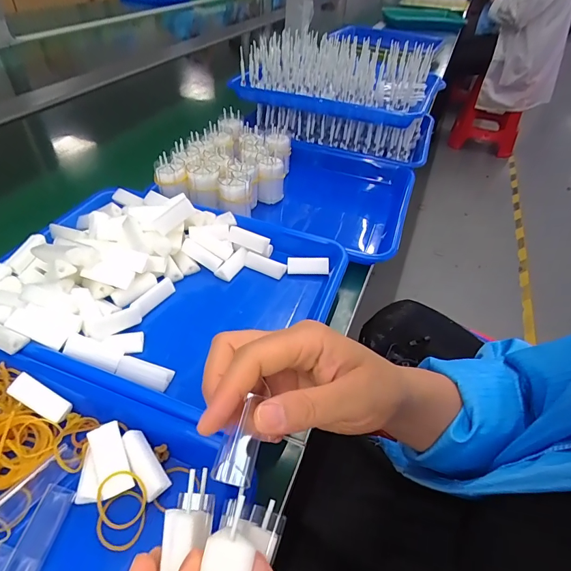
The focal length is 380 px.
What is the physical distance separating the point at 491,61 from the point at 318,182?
2.141 metres

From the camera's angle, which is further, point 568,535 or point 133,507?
point 133,507

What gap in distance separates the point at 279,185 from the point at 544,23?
7.188 feet

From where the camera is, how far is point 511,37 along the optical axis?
2027mm

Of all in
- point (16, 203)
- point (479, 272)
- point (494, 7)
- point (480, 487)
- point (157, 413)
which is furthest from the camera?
point (494, 7)

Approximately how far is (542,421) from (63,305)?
37.6 cm

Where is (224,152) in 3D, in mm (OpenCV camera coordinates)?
(-83, -179, 513)

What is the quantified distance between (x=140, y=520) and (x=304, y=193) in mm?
513

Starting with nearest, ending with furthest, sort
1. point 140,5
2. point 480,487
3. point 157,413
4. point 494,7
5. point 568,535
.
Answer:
point 568,535, point 480,487, point 157,413, point 494,7, point 140,5

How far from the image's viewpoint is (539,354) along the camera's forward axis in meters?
0.293

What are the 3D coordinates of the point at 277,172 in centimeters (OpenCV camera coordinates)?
(-1.1, -15.0, 50.7)

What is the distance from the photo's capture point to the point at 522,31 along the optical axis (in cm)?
198.5

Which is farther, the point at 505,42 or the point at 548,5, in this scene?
the point at 505,42

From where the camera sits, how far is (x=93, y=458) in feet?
0.823

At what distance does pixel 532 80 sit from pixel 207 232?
8.130 ft

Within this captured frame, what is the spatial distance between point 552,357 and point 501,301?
5.607 feet

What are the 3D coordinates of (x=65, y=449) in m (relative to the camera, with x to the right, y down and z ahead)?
(-0.158, 0.117, 0.269)

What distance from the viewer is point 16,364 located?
29.8cm

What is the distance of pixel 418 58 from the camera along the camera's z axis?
635 millimetres

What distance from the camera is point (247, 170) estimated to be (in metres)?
0.485

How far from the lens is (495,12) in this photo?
2.035 m

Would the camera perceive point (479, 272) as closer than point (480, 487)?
No

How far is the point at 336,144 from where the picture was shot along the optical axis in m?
0.669
